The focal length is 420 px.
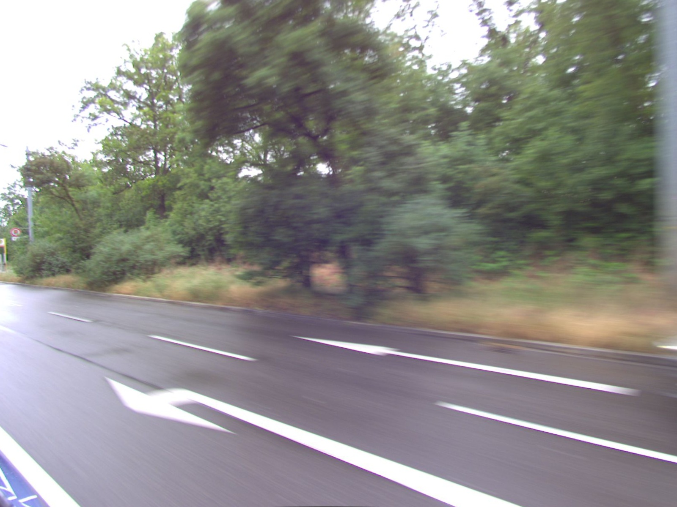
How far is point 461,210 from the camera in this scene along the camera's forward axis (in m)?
9.21

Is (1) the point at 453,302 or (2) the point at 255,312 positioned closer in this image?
(1) the point at 453,302

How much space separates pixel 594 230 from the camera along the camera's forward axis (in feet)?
43.3

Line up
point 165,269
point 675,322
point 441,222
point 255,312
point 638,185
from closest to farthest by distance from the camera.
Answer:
point 675,322, point 441,222, point 255,312, point 638,185, point 165,269

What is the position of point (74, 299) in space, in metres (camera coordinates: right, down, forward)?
(-10.24, 1.73, 16.11)

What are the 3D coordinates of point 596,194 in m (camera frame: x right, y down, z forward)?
(7.85, -1.75, 13.04)

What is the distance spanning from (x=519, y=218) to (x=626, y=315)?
7448 millimetres

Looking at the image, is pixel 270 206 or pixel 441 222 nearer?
pixel 441 222

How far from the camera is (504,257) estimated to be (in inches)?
568

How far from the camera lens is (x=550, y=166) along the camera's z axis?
13.5 meters

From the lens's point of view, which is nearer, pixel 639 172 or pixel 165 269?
pixel 639 172

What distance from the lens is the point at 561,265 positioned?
502 inches

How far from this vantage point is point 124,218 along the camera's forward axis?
3763 cm

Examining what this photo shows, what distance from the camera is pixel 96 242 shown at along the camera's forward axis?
1930 centimetres

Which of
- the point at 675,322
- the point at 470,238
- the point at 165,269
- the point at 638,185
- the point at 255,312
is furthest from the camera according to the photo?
the point at 165,269

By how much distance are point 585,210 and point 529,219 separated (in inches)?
77.5

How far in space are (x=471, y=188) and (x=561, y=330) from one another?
11.2 meters

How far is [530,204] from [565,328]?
7975 millimetres

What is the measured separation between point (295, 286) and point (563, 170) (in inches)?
378

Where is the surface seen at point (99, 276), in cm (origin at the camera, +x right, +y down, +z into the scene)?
(-985, 92, 1718)

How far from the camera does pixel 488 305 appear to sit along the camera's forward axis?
26.8 feet

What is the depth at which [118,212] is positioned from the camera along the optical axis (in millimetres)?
39112

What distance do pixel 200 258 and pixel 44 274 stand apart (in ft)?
28.0
